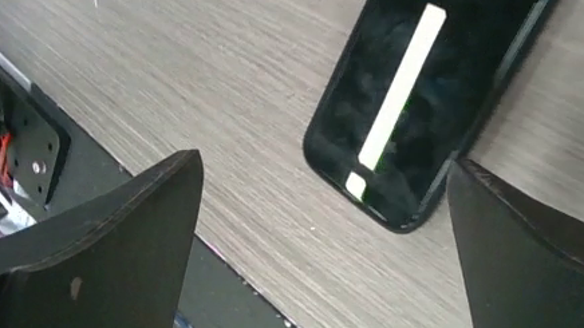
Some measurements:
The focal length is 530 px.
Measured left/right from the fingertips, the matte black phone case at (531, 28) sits 81mm to the right.
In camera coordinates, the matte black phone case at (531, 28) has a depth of 206mm.
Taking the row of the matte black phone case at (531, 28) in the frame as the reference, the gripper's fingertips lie below it.
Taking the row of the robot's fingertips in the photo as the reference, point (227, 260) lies below it.
